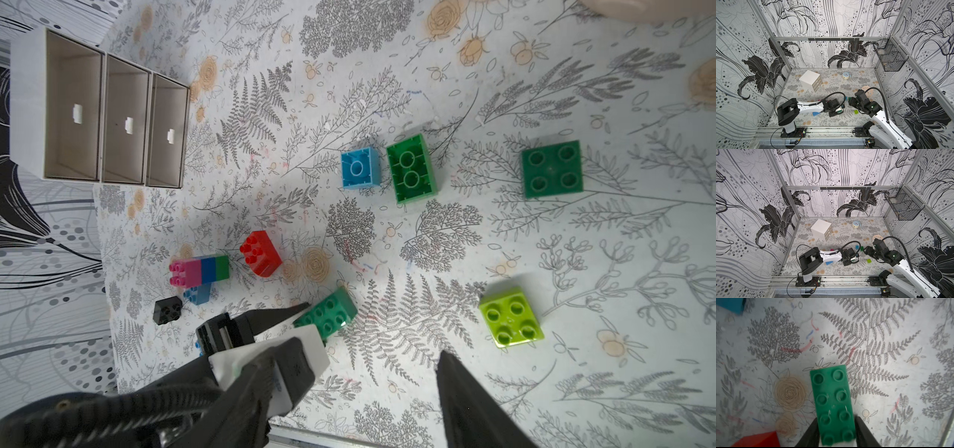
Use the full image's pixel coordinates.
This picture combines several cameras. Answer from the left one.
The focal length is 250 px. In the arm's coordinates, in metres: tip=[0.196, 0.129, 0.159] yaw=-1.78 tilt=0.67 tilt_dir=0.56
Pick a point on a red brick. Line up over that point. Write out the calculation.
Red brick: at (261, 251)
Where the gripper would land: (437, 285)
Gap right in the picture ≈ -0.200 m
Gap up in the picture ≈ 0.019 m
Picture right, in the arm's axes = (cos(yaw), sin(yaw)) = (cos(-1.78), sin(-1.78)) = (-0.208, -0.978)
Picture up, in the arm's axes = (-sin(yaw), cos(yaw)) = (0.978, -0.208)
Move = gap right · picture right + gap up · picture up = -0.200 · (-0.208, -0.978) + 0.019 · (0.978, -0.208) = (0.060, 0.192) m
Goal = tip + move = (0.196, 0.129) + (0.060, 0.192) = (0.256, 0.321) m
Distance to move = √(0.060² + 0.192²) = 0.201 m
Lined up before moving (within 0.02 m)? 0.201 ≥ 0.02, so no
